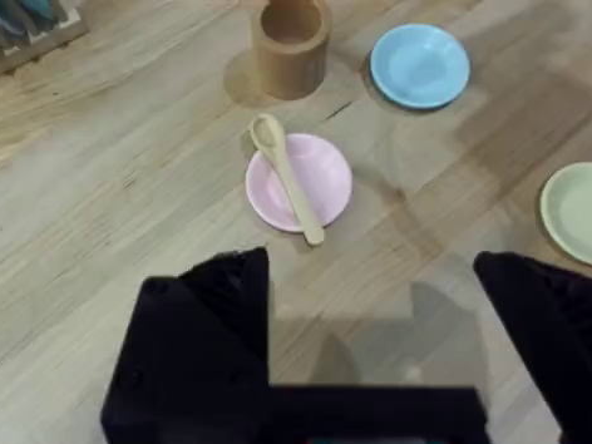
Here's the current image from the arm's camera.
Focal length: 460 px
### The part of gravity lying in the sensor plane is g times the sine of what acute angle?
19 deg

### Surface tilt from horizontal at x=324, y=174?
13 deg

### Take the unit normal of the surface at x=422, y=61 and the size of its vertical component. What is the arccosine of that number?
1 deg

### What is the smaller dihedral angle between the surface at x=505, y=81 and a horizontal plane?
0 deg

